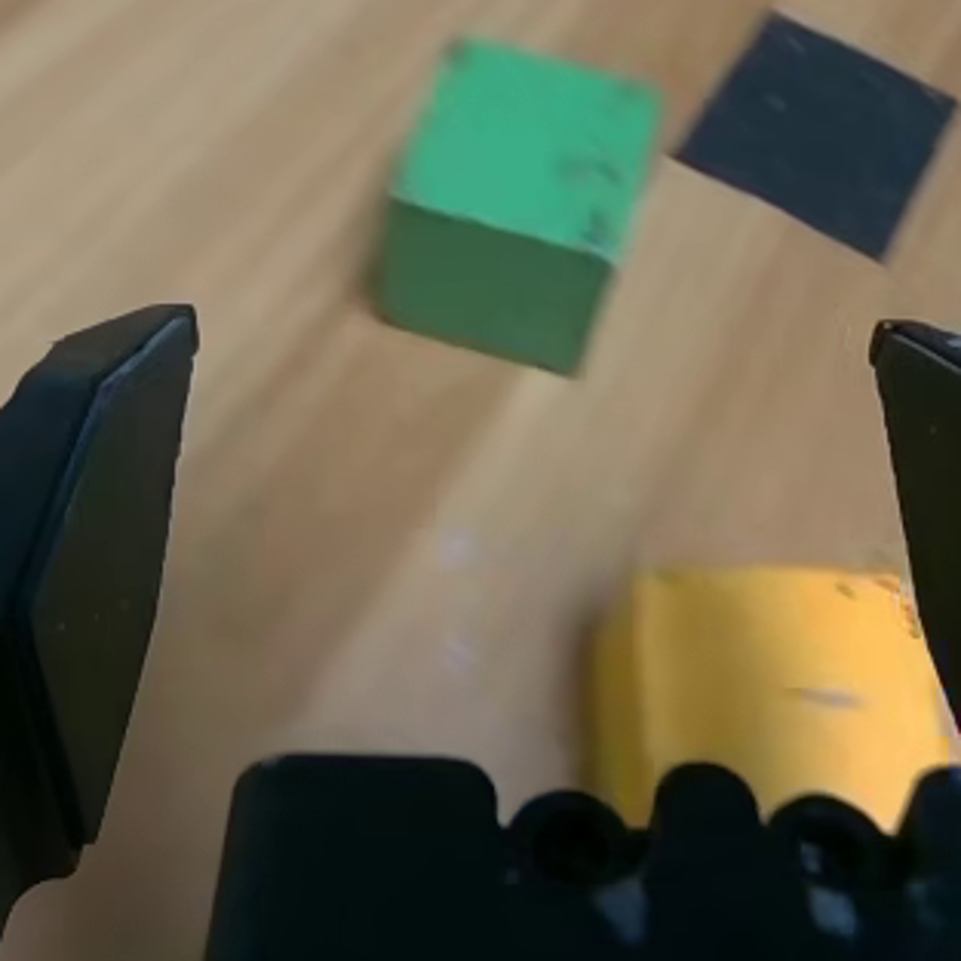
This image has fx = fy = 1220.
If a curtain were drawn across the photo starting from the left edge, would the yellow block seen at x=787, y=676 be hidden before the centre is? Answer: No
Which side of the yellow block seen at x=787, y=676 is the midpoint between the yellow block seen at x=787, y=676 and the green block seen at x=514, y=194, right or left? Answer: Left
If the photo were rotated 90 degrees clockwise, which would be further right: the yellow block seen at x=787, y=676 or the green block seen at x=514, y=194? Answer: The green block
